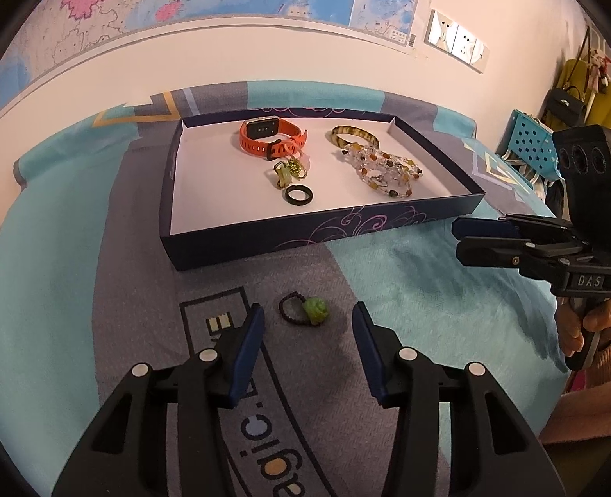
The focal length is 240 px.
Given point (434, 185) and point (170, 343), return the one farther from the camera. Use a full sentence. Between point (434, 185) and point (170, 343), the greater distance from the camera belongs to point (434, 185).
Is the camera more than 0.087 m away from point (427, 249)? Yep
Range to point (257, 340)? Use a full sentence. In this image, the depth of point (257, 340) is roughly 0.102 m.
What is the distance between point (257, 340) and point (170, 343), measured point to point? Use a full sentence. Between point (257, 340) and point (170, 343), the distance is 0.052 m.
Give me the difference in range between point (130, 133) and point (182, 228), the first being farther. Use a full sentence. Point (130, 133) sits deeper in the scene than point (182, 228), by 0.096 m.
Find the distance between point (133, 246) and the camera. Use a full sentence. The photo places point (133, 246) at a depth of 0.140 m.
